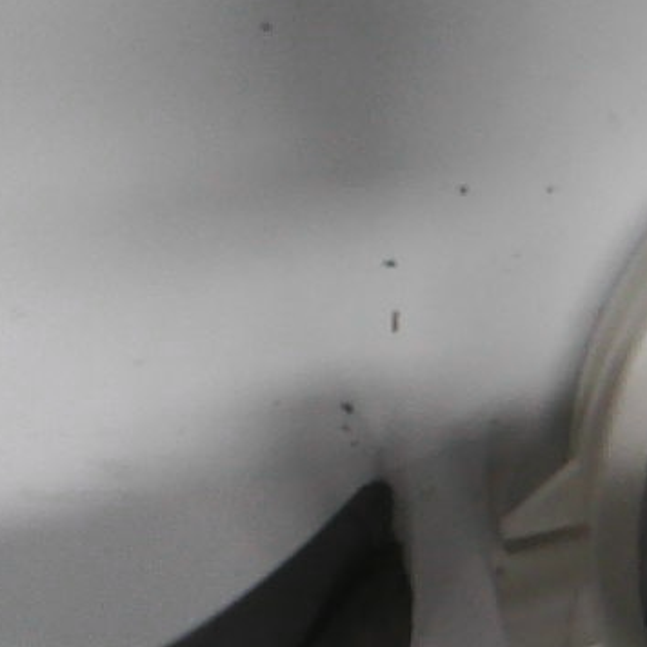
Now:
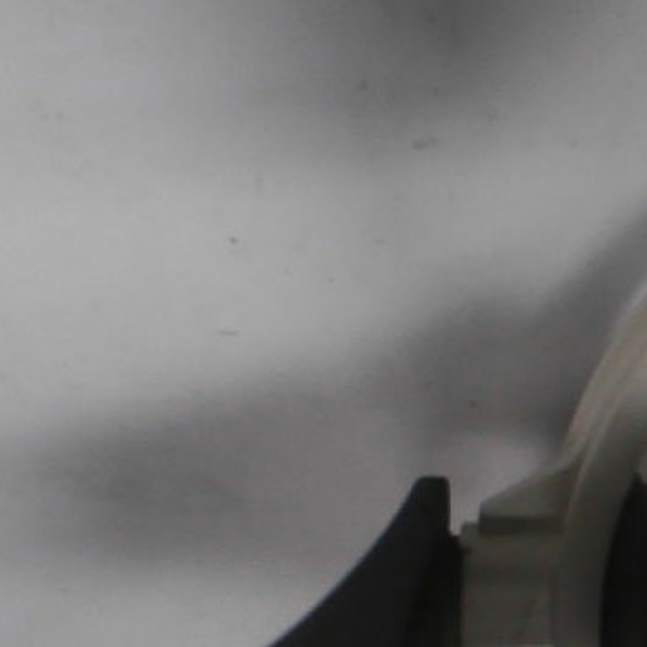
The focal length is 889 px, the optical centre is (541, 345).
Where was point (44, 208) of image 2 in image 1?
out of view
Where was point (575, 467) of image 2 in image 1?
moved
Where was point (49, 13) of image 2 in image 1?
out of view
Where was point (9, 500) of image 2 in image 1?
out of view
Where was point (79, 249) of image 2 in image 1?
out of view
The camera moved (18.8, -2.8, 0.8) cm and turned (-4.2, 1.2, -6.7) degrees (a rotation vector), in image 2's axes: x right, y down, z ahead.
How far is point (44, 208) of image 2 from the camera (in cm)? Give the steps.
Match in image 1: out of view, so can't triangulate
Depth by eye ≈ 11.8 cm
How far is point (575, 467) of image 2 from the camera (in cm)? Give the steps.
Match in image 1: it moved, so can't triangulate
Depth by eye ≈ 11.9 cm
